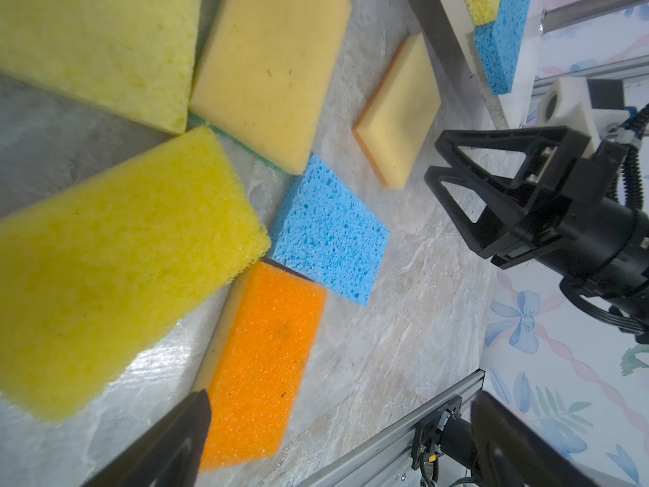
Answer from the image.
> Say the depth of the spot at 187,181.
5.2 in
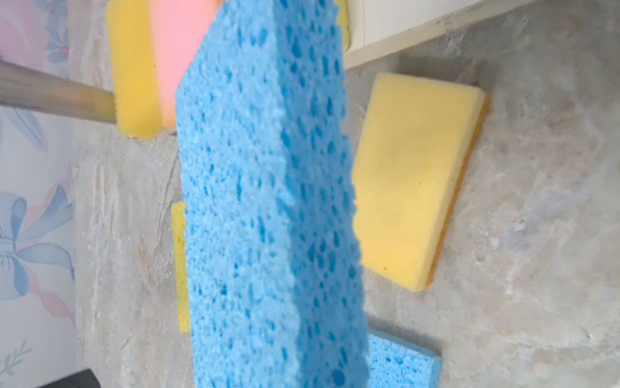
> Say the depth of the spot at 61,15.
29.4 in
